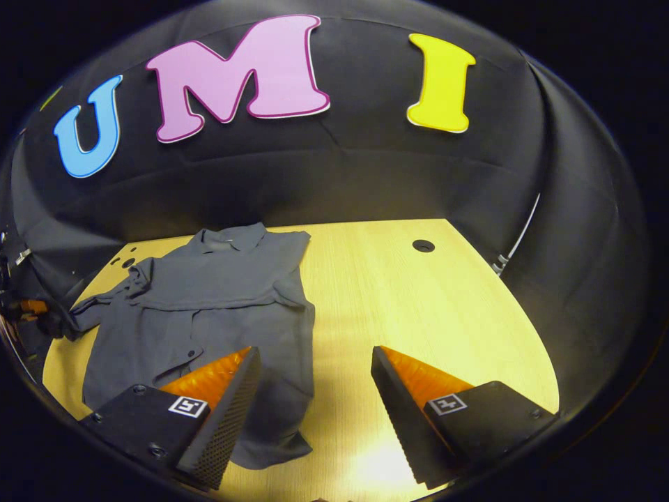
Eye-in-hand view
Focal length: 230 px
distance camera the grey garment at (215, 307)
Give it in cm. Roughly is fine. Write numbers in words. thirty-four centimetres
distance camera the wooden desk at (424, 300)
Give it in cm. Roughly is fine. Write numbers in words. thirty-seven centimetres
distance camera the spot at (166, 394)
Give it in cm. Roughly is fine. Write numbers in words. six centimetres
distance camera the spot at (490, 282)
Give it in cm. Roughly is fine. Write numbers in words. thirty-nine centimetres
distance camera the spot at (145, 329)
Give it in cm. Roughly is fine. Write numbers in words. twenty-eight centimetres
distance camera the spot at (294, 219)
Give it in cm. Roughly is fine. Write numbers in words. fifty-eight centimetres
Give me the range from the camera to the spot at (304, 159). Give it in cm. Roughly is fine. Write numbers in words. forty-four centimetres
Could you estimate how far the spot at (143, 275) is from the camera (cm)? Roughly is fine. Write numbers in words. thirty-nine centimetres
